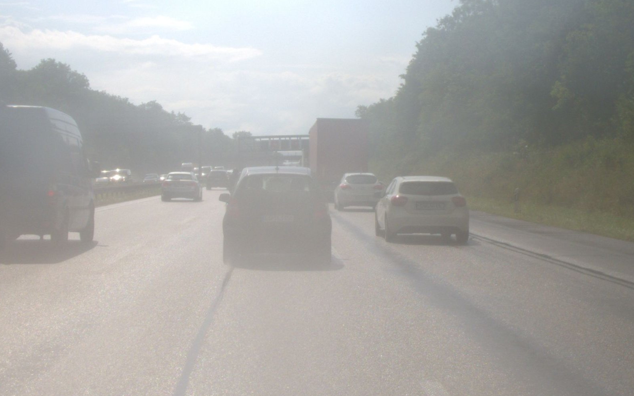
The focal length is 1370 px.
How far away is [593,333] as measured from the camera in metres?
12.8

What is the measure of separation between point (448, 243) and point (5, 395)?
19.4 metres

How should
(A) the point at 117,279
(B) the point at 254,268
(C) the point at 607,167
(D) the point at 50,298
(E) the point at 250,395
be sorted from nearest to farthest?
(E) the point at 250,395 < (D) the point at 50,298 < (A) the point at 117,279 < (B) the point at 254,268 < (C) the point at 607,167

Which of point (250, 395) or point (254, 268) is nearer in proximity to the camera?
point (250, 395)

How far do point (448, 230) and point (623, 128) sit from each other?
4151 centimetres

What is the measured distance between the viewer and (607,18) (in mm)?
72949

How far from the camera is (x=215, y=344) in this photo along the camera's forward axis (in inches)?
463

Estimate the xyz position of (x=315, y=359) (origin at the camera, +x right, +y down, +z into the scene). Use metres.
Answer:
(-0.02, 1.28, 10.96)

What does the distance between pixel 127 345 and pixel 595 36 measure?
64578mm

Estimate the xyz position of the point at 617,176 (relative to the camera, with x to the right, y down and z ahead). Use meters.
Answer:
(11.29, -0.80, 51.73)

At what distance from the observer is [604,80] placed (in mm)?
68349

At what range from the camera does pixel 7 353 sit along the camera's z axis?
1112cm

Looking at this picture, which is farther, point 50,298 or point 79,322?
point 50,298

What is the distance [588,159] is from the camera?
204 feet

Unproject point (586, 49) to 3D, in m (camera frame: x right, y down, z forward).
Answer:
(13.62, -7.48, 69.61)

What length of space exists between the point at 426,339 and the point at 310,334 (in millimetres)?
1105

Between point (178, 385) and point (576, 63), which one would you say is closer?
point (178, 385)

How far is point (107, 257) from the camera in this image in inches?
904

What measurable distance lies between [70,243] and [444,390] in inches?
596

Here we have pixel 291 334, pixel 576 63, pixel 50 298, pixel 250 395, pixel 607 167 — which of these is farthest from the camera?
pixel 576 63

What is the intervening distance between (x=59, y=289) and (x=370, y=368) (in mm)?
7232

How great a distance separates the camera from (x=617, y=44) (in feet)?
228

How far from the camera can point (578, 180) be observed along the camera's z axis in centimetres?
5495
